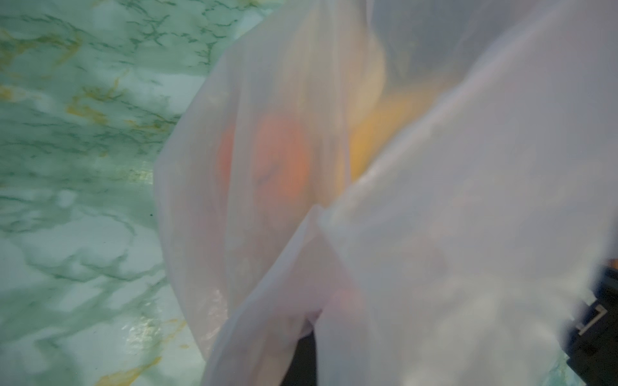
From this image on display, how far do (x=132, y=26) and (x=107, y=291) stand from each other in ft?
0.46

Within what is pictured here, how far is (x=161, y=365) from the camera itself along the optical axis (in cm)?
13.2

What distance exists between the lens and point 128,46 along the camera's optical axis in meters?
0.12

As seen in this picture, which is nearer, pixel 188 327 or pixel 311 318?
pixel 311 318

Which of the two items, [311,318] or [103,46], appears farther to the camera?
[103,46]

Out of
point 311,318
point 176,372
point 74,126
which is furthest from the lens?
point 176,372

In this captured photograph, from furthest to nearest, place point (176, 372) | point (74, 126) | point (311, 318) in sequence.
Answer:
1. point (176, 372)
2. point (74, 126)
3. point (311, 318)

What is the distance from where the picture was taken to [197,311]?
0.14 m

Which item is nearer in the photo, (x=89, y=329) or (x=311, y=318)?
(x=311, y=318)

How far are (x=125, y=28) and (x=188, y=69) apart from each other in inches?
1.36

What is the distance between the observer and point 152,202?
12.9 centimetres

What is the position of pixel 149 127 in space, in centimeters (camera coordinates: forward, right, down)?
(12.7, -10.2, -2.8)

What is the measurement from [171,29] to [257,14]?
54 millimetres

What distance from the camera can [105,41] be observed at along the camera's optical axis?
0.389ft

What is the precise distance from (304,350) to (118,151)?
139mm

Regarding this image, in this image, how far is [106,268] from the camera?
12.1 cm

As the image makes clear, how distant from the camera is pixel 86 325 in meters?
0.12

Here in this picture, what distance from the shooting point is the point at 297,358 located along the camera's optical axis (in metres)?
0.07

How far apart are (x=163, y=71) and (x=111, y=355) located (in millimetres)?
156

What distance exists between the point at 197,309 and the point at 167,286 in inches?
0.90

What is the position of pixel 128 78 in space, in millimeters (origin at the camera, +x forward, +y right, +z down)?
(123, -111, -53)

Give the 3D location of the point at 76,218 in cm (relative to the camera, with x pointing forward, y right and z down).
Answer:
(11.6, -13.3, 2.0)

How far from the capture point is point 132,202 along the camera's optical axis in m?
0.12
